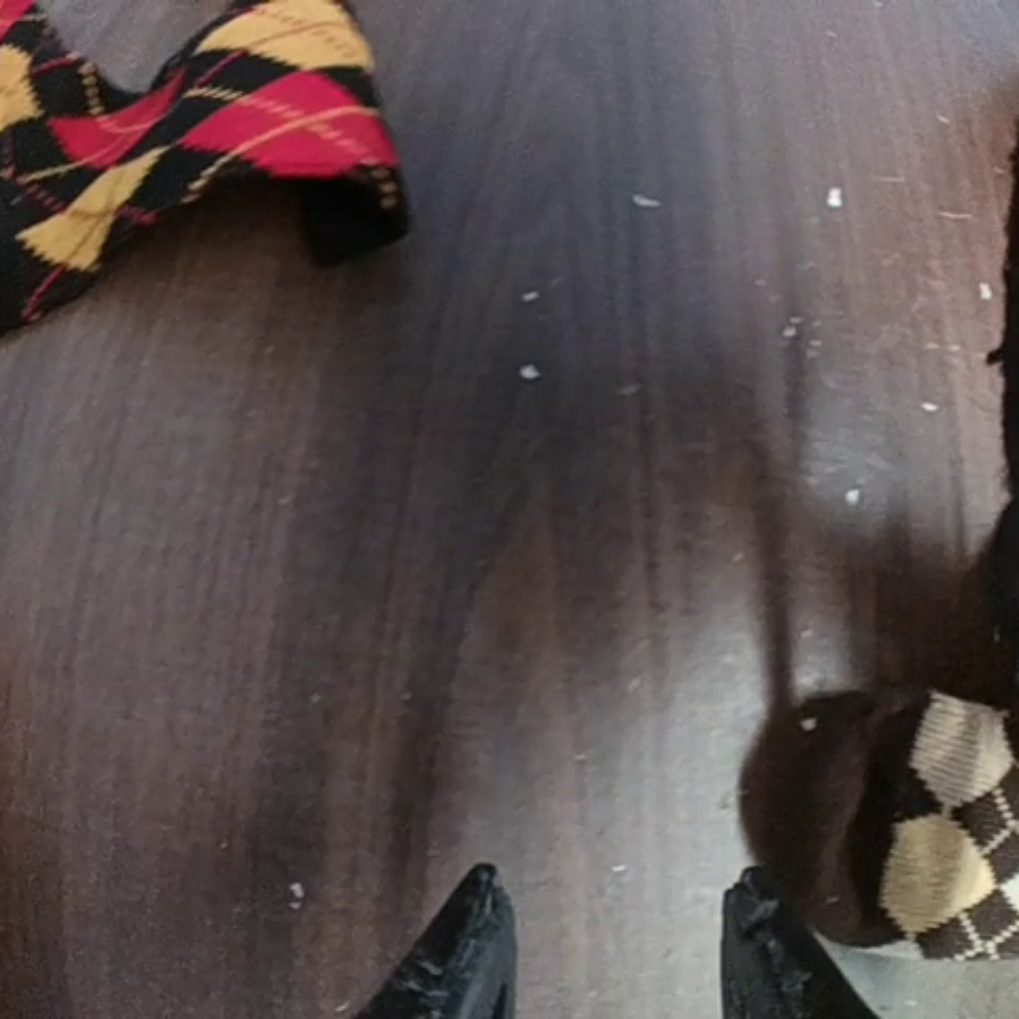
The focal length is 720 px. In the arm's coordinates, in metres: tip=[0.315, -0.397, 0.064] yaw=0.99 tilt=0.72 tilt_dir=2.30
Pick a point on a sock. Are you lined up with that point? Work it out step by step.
Sock: at (905, 826)
Going straight down, the gripper lands at: (560, 841)
Offset right in the image: about 0.086 m
Offset up in the image: about -0.002 m
Image right, in the arm's axes = (cos(yaw), sin(yaw)) = (cos(0.99), sin(0.99)) = (0.549, 0.836)
Image up, in the arm's axes = (-sin(yaw), cos(yaw)) = (-0.836, 0.549)
Move = offset right * image right + offset up * image up = 0.086 * (0.549, 0.836) + (-0.002) * (-0.836, 0.549) = (0.049, 0.071) m
New position = tip + move = (0.315, -0.397) + (0.049, 0.071) = (0.364, -0.326) m
Length of the move = sqrt(0.049^2 + 0.071^2) = 0.086 m
Lined up (within 0.02 m)? 0.086 >= 0.02, so no
